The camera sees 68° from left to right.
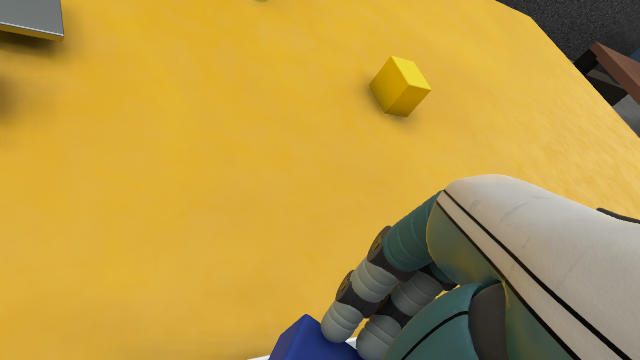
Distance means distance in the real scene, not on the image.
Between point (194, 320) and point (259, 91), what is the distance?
29.7 cm

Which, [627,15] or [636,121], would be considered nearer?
[627,15]

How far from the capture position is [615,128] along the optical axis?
4.295 ft

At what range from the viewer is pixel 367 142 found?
60.8 cm

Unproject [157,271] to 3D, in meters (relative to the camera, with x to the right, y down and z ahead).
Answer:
(-0.120, 0.067, 0.350)

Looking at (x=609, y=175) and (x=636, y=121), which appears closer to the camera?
(x=609, y=175)

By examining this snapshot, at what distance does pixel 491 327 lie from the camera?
8.1 cm

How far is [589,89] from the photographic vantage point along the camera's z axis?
4.729ft

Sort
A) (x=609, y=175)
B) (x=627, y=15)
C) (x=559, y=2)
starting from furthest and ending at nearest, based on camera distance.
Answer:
(x=627, y=15) > (x=559, y=2) > (x=609, y=175)

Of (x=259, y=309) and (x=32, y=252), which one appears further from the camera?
(x=259, y=309)

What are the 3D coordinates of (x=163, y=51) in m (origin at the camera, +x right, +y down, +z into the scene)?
(-0.168, -0.138, 0.511)

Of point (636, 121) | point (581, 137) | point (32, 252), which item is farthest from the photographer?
point (636, 121)

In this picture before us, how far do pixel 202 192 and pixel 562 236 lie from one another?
1.209ft

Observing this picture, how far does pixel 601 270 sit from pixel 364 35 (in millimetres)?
795

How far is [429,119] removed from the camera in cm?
74.3

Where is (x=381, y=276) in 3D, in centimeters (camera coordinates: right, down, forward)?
(2.3, 3.6, 17.6)

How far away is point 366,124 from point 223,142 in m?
0.230

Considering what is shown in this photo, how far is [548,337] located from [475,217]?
43 mm

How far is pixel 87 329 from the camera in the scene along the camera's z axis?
0.301 metres

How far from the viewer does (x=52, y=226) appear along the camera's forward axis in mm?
330

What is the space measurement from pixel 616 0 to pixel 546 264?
15.385 ft

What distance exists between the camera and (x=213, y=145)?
461 mm

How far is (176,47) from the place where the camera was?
0.527 meters
